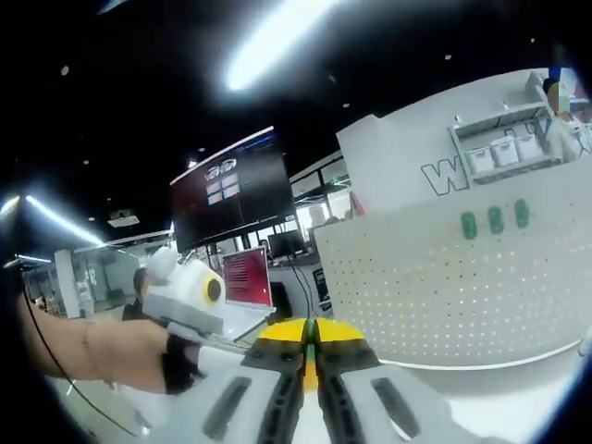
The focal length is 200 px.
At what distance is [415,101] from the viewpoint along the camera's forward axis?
7.009 feet

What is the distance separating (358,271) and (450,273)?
19.7 centimetres

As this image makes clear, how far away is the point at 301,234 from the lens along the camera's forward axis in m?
3.38

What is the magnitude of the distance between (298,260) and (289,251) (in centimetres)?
34.7

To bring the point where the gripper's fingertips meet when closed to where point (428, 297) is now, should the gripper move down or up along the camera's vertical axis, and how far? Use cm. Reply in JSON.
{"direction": "down", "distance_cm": 7.6}

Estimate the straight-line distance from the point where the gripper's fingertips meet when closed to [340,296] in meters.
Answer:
0.36

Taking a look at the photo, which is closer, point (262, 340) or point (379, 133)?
point (262, 340)

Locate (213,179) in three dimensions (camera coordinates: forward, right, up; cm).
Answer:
(70.6, -37.9, 19.0)

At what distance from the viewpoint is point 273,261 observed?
3.19 metres

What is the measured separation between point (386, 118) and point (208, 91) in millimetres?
2503

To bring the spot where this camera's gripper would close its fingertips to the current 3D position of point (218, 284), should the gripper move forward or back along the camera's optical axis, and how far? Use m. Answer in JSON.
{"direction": "forward", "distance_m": 0.044}

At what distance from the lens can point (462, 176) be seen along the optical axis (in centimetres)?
191.7

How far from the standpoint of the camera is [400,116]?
2361mm

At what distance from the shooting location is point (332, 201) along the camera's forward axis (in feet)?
13.97

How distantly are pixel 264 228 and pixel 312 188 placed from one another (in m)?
4.12

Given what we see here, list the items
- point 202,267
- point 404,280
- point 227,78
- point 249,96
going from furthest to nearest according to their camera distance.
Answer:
point 249,96 → point 227,78 → point 404,280 → point 202,267

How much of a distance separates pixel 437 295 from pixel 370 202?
2668mm

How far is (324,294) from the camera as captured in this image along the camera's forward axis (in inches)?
98.33

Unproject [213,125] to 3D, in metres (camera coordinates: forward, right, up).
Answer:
(2.100, -1.240, 1.339)

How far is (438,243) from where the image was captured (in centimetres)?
27.9

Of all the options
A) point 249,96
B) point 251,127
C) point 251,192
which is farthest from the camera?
point 251,127

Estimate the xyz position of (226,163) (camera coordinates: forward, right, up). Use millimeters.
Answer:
(689, -318, 250)

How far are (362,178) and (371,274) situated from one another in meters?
2.70

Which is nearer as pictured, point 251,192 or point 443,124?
point 251,192

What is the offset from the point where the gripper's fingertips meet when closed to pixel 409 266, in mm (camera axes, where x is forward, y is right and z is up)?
(196, 177, -18)

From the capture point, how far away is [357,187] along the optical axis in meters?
2.92

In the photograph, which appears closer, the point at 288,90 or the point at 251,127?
the point at 288,90
